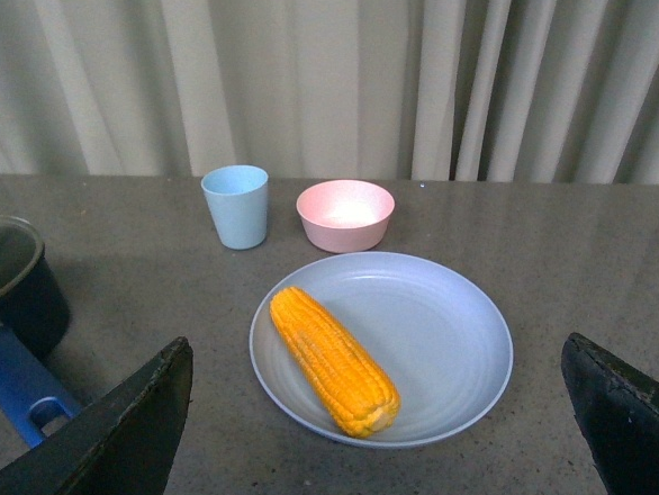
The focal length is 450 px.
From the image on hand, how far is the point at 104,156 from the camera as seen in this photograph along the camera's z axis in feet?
2.36

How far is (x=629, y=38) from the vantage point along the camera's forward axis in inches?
22.95

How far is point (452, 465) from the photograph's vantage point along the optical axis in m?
0.32

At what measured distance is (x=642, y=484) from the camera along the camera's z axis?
76mm

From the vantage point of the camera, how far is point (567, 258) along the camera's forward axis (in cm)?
52.5

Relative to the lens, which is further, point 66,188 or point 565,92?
point 66,188

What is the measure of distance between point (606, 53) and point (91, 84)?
28.52 inches

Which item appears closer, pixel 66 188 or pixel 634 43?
pixel 634 43

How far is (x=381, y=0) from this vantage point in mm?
566

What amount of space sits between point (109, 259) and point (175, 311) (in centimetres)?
14.1

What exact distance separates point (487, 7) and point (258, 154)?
38.6 centimetres

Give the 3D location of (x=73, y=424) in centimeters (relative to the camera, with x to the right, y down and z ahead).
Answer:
(-4.1, 2.8, 7.2)

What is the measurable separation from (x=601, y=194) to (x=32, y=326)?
0.74 metres

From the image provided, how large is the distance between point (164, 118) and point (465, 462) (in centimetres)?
63.3

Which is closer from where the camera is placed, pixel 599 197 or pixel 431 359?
pixel 431 359

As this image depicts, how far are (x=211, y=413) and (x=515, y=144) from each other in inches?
21.55

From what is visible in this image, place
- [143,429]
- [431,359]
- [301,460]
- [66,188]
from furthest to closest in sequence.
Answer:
[66,188], [431,359], [301,460], [143,429]

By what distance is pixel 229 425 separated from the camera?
1.135 feet

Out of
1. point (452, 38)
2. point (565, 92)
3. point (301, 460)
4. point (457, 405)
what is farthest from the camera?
point (565, 92)

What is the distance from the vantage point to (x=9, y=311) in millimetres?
361

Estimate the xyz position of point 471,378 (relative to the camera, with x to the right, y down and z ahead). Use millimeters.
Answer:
(118, 109, 369)

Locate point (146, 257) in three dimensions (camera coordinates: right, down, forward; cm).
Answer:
(-21.8, 1.1, 53.9)

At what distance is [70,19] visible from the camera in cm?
58.6
